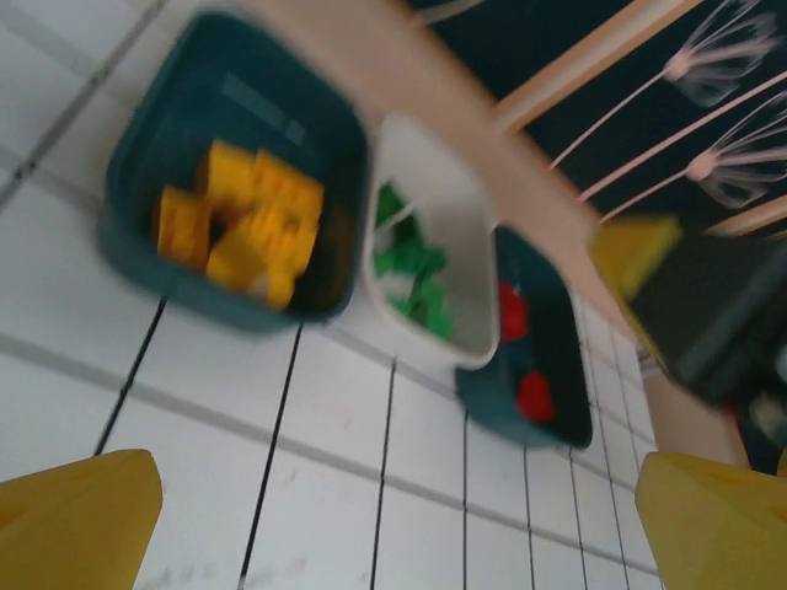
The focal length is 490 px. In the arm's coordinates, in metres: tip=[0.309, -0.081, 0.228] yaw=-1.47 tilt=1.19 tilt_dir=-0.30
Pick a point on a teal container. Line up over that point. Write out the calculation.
Teal container: at (228, 85)
Where the gripper would land: (65, 548)
Offset right in the picture ≈ 0.006 m
Offset up in the picture ≈ 0.351 m
Picture right, in the arm's axes = (cos(yaw), sin(yaw)) = (cos(-1.47), sin(-1.47)) = (0.101, -0.995)
Picture up, in the arm's axes = (-sin(yaw), cos(yaw)) = (0.995, 0.101)
Move = offset right * picture right + offset up * picture up = 0.006 * (0.101, -0.995) + 0.351 * (0.995, 0.101) = (0.350, 0.029) m
Target = tip + move = (0.309, -0.081) + (0.350, 0.029) = (0.659, -0.052) m
Length of the move = sqrt(0.350^2 + 0.029^2) = 0.351 m
Already lined up (within 0.02 m)? 0.351 >= 0.02, so no
